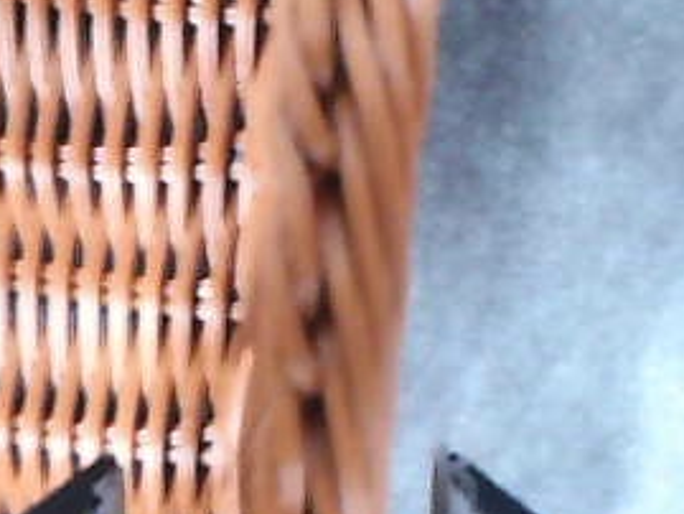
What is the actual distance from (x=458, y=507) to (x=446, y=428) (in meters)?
0.06

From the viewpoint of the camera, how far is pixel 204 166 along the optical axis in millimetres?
165

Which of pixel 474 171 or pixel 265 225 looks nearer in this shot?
pixel 265 225

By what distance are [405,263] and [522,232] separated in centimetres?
5.4

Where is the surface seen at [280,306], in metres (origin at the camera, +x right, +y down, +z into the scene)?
(-0.006, 0.005, 0.109)

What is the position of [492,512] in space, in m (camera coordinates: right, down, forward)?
(0.015, 0.025, 0.114)

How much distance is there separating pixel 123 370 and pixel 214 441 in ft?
0.06

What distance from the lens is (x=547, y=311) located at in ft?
0.54

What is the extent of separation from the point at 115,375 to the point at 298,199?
7.9 cm

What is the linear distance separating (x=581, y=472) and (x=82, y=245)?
8.1cm

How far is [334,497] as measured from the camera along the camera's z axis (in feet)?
0.37

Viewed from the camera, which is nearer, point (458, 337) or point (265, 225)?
point (265, 225)

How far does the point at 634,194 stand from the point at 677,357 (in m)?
0.02

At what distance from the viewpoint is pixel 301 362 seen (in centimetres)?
10.9

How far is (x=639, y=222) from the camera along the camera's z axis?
0.519 ft

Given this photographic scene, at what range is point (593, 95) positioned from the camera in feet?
0.51

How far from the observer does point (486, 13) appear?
0.16 metres

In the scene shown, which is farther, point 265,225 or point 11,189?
point 11,189

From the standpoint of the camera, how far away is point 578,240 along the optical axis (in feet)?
0.53

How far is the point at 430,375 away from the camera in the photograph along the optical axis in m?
0.17

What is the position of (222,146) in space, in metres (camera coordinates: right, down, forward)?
(-0.017, -0.016, 0.164)
